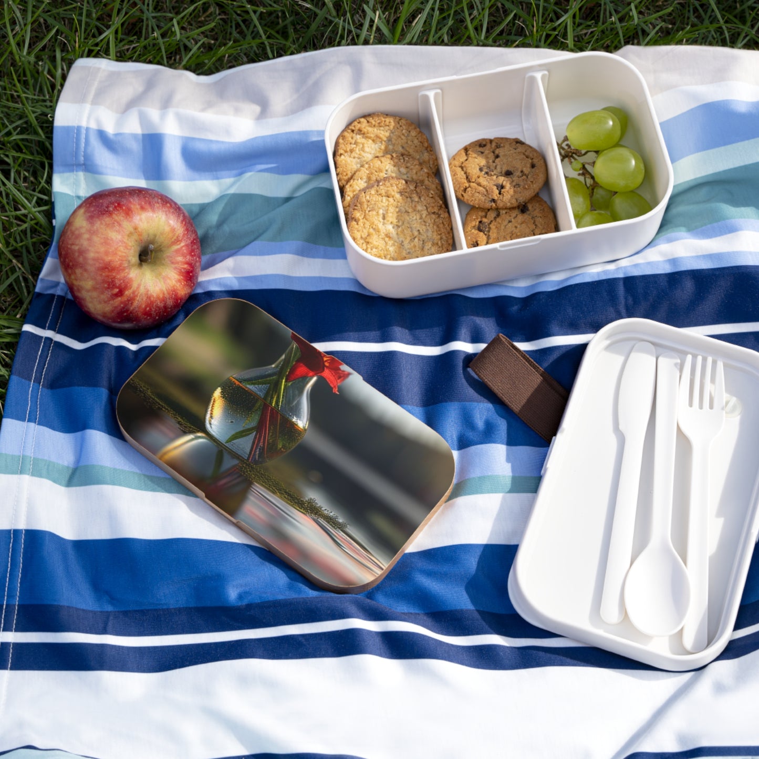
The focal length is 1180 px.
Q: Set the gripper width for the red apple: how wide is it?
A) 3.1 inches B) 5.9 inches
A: A
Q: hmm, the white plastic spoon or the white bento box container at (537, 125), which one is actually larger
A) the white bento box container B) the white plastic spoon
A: A
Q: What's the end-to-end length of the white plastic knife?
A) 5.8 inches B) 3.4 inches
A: A
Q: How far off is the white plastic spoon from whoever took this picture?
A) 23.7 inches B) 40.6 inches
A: A
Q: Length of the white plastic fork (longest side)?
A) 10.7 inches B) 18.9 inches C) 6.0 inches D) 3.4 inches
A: C
